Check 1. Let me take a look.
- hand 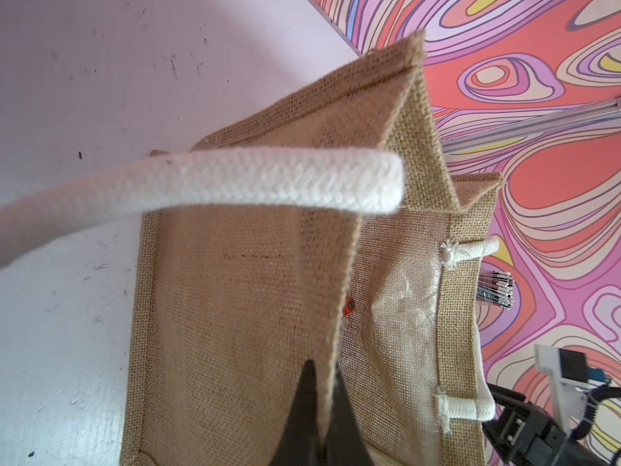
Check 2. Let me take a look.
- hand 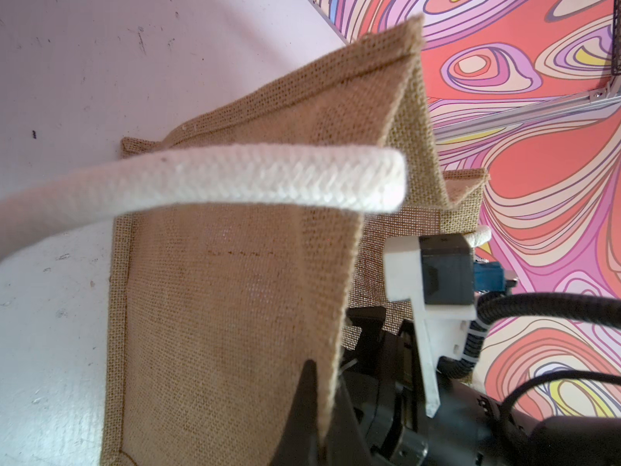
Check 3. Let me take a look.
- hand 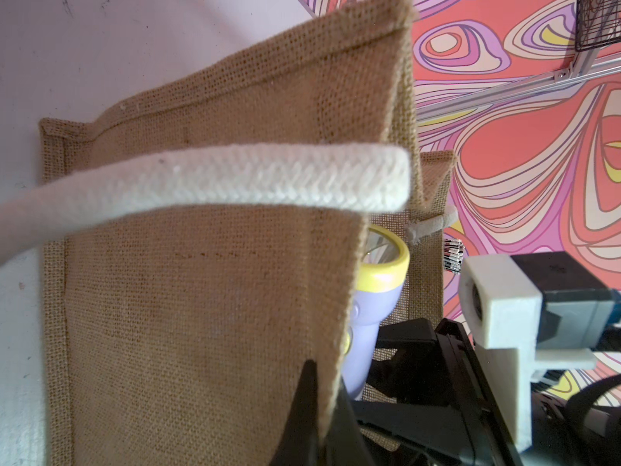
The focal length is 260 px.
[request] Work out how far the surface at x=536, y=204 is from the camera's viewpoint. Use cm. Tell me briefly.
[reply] Depth: 68 centimetres.
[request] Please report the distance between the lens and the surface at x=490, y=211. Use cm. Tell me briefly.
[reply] Roughly 75 centimetres from the viewpoint.
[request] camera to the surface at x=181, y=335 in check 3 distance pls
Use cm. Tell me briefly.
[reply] 13 centimetres or so.
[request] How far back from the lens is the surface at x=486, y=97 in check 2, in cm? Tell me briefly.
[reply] 71 centimetres, roughly.
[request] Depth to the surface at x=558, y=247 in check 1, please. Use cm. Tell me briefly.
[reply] Maybe 67 centimetres.
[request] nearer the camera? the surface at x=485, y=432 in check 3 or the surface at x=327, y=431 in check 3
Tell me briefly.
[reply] The surface at x=327, y=431 in check 3, I think.
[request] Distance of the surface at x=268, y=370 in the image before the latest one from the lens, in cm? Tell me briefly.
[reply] Roughly 11 centimetres.
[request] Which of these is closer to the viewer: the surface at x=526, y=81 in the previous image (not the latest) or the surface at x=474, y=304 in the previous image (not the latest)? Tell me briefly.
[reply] The surface at x=474, y=304 in the previous image (not the latest), I think.
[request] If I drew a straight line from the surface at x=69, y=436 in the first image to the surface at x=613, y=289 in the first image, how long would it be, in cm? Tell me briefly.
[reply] Just about 98 centimetres.
